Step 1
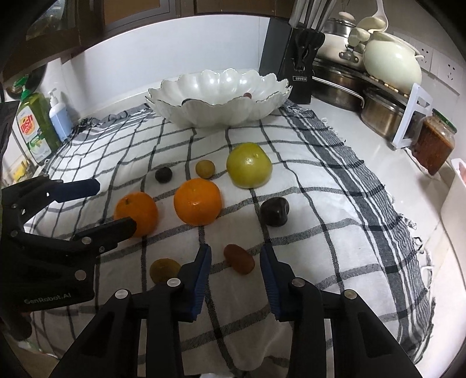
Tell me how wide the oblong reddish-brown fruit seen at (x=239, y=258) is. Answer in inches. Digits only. 0.7
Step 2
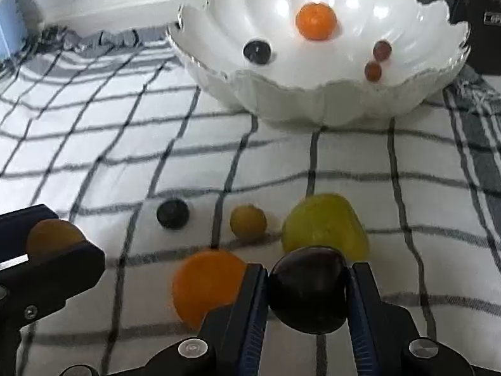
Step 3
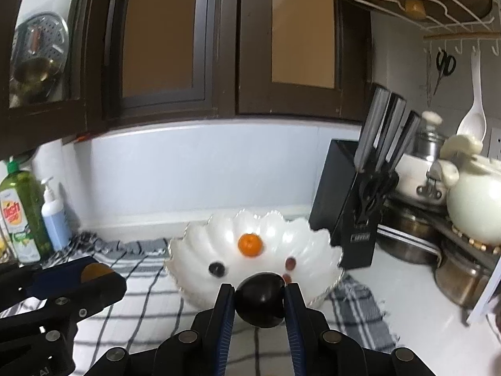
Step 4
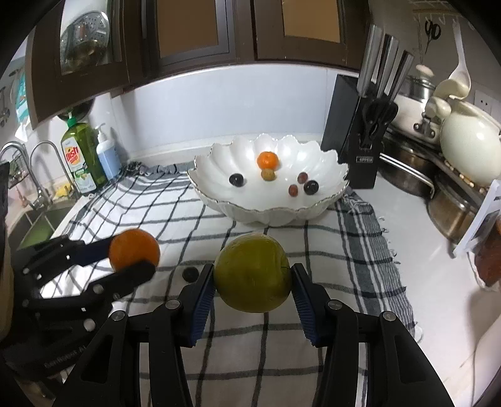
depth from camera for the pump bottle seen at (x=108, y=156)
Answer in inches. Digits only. 16.2
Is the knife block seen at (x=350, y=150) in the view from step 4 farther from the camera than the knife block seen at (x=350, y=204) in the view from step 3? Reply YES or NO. NO
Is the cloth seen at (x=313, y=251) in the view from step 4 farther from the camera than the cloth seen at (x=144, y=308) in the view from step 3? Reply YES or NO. NO
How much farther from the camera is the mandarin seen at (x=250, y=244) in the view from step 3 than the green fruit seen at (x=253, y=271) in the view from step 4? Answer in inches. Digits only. 14.1
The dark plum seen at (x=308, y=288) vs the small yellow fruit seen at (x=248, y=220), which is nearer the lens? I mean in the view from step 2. dark plum
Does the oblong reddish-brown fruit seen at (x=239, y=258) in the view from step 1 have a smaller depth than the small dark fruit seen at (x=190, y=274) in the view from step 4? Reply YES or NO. YES
